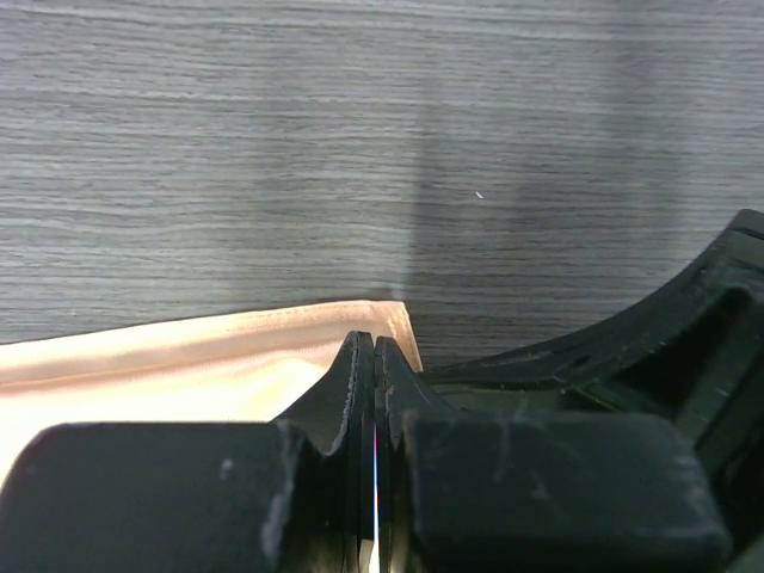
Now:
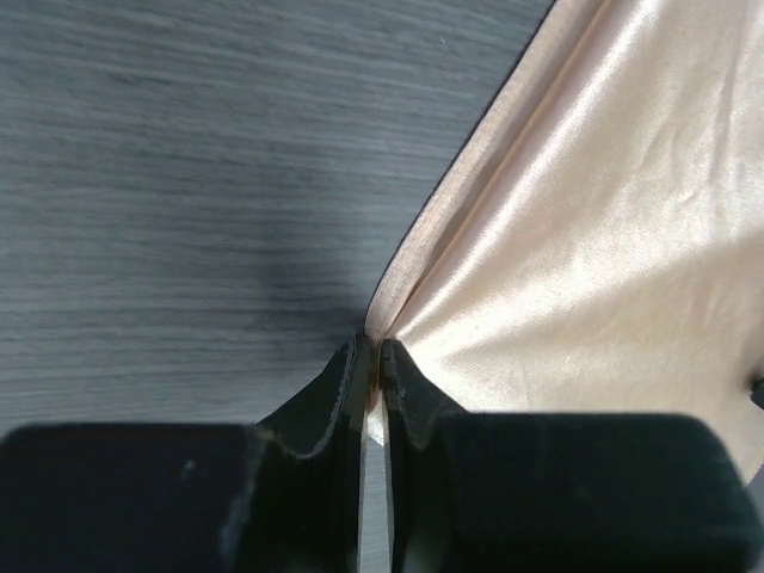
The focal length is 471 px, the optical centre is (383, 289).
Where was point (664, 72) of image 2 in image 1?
hidden
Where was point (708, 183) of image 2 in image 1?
hidden
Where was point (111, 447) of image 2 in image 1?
on the gripper
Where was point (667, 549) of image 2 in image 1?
on the gripper
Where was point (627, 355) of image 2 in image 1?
out of view
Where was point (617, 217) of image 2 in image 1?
hidden
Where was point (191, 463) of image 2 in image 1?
on the gripper
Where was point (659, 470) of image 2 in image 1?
on the gripper
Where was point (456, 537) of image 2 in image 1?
on the gripper
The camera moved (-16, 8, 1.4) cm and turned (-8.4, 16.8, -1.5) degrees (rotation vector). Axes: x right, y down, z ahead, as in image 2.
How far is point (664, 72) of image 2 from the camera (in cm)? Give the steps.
Match in image 1: hidden, so can't triangulate
Depth by eye ≈ 15.1 cm
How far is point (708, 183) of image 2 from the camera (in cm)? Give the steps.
Match in image 1: hidden, so can't triangulate
Depth by eye ≈ 17.6 cm
